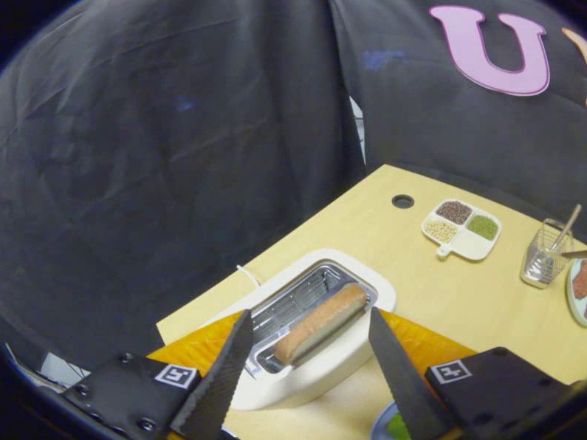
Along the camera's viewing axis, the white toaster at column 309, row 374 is 14.4 cm out.
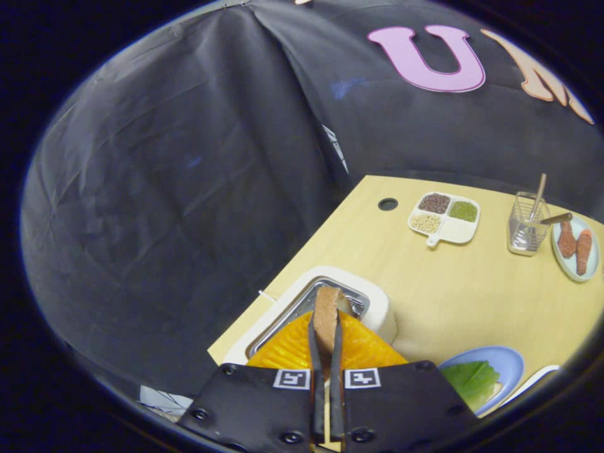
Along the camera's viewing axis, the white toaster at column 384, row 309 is 15.4 cm out.
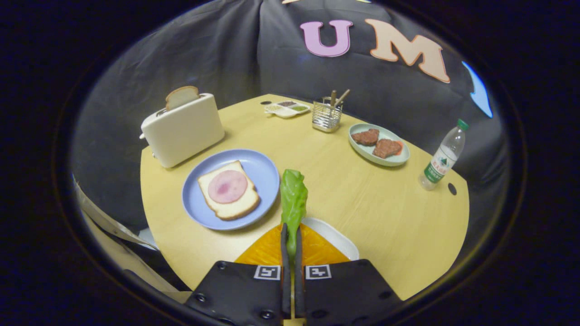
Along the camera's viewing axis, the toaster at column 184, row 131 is 28.7 cm out.
